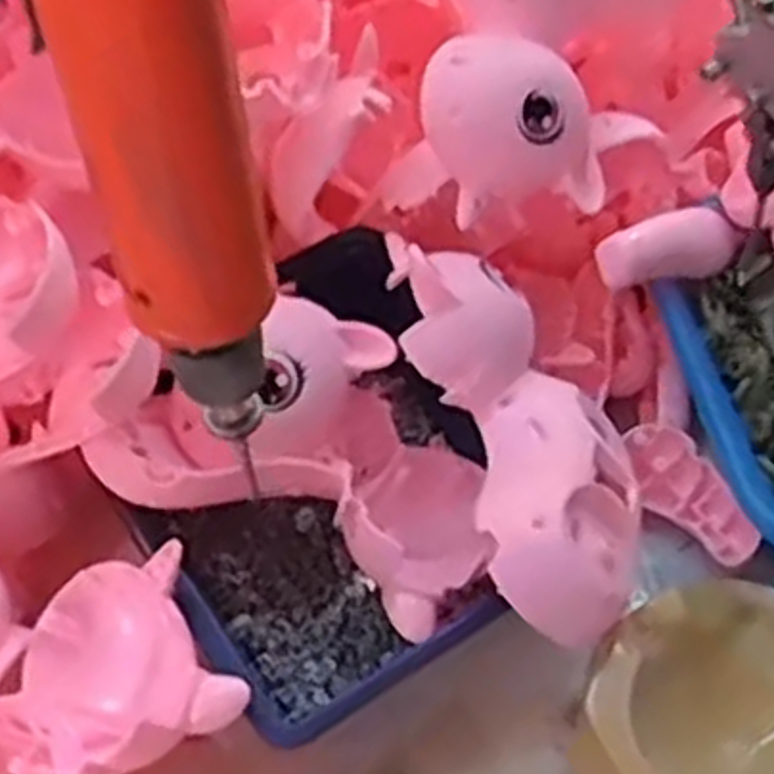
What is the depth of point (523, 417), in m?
0.397
